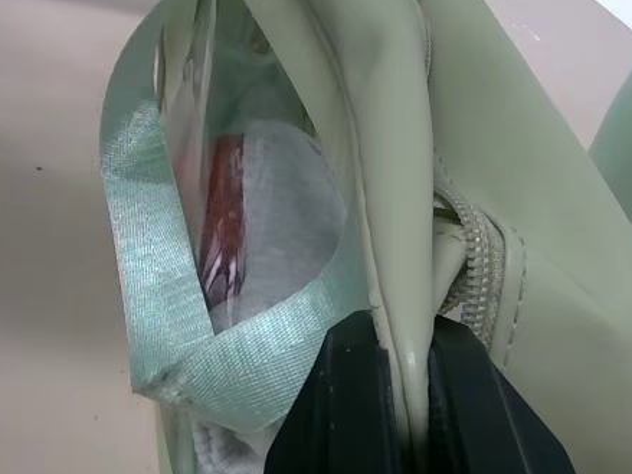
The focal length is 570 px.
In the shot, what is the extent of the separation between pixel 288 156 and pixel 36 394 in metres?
0.125

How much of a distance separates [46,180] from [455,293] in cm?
24.2

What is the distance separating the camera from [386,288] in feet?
0.270

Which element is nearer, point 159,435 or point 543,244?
point 543,244

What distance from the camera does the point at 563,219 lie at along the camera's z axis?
0.108 metres

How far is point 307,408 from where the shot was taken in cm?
6.8

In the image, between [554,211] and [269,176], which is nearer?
[554,211]

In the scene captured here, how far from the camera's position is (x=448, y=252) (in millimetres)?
95

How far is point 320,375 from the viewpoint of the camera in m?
0.071

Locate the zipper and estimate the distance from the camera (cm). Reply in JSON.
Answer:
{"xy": [475, 262], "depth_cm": 9.5}

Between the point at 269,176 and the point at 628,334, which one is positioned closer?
the point at 628,334

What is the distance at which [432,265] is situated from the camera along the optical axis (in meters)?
0.088

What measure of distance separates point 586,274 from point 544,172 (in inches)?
0.93

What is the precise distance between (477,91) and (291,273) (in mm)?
66

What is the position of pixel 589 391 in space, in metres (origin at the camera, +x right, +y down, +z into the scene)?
(0.048, 0.027, 0.096)

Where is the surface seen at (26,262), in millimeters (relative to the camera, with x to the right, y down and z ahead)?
(-122, 11, 242)

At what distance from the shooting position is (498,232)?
0.332ft

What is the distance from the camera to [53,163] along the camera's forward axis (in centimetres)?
28.9
